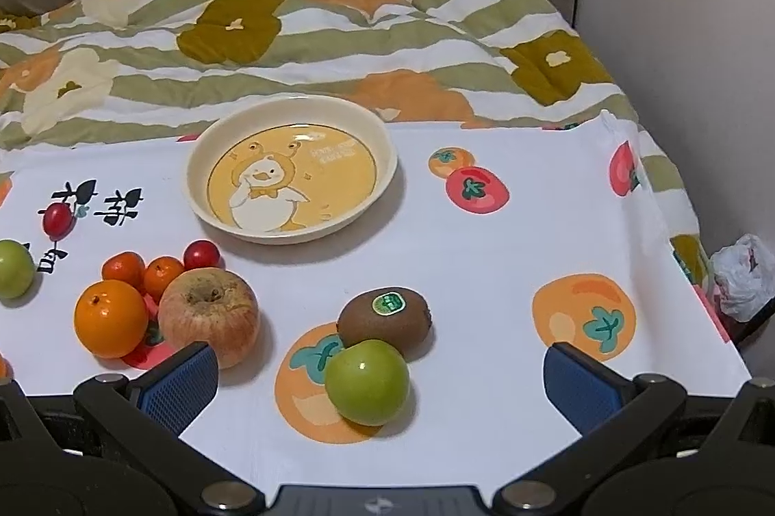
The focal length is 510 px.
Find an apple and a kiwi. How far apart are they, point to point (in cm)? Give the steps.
Apple: pixel (209, 315), depth: about 31.5 cm
Kiwi: pixel (385, 319), depth: about 33.9 cm
Offset across the image: about 11.4 cm
Depth offset = 33.9 - 31.5 = 2.4 cm
Straight-line distance = sqrt(offset across the image^2 + depth offset^2) = sqrt(11.4^2 + 2.4^2) = 11.6 cm
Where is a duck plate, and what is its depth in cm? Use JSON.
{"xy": [292, 178], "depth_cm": 48.1}
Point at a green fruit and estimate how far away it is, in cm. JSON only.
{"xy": [367, 382], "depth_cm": 30.0}
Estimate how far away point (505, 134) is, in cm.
53.4
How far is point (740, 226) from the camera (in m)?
0.795
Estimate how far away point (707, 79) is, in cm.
85.0
